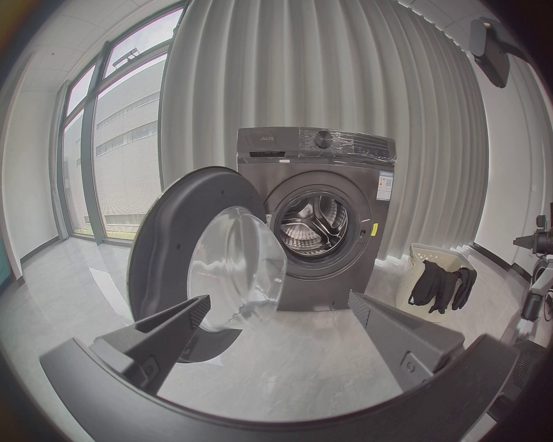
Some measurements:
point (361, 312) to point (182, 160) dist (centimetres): 114.3
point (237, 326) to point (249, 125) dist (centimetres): 94.9
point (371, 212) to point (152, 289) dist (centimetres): 65.8
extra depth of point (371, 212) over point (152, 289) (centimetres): 36.9
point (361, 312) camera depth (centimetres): 7.9
